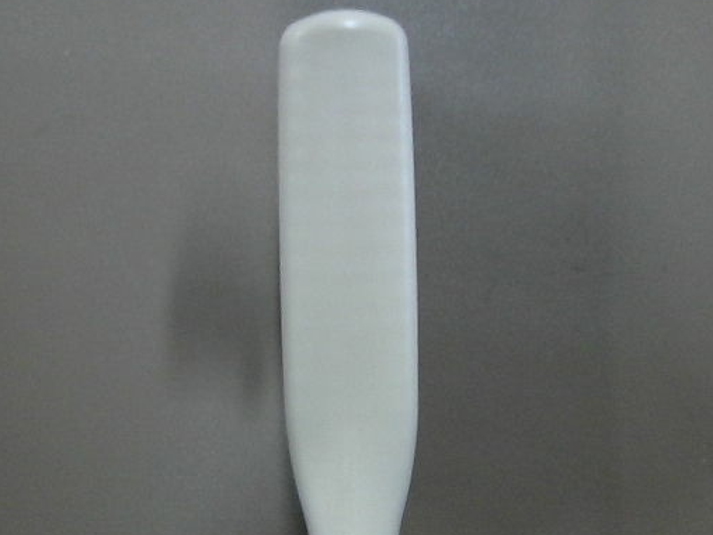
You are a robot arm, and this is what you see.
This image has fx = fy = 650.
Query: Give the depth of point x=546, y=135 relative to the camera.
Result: It's about 25cm away.
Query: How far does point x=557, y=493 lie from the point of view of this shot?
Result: Around 25cm.
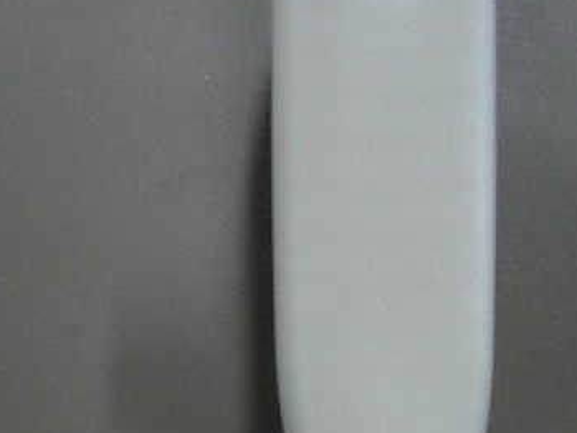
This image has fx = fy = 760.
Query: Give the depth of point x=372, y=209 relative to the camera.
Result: It's about 13cm away.
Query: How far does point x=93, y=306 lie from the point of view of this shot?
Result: Around 21cm.
